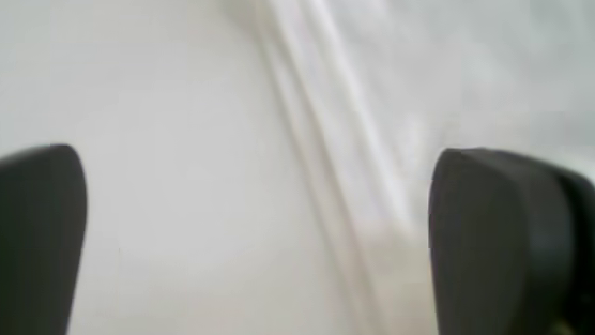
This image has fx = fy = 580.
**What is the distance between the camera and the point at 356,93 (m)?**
I'd estimate 0.22m.

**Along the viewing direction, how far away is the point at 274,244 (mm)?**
Close to 215mm.

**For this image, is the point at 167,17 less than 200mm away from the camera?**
No

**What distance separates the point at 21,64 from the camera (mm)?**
Estimated at 263mm.

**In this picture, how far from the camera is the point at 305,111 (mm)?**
Approximately 223mm.

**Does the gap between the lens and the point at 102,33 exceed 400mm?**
No

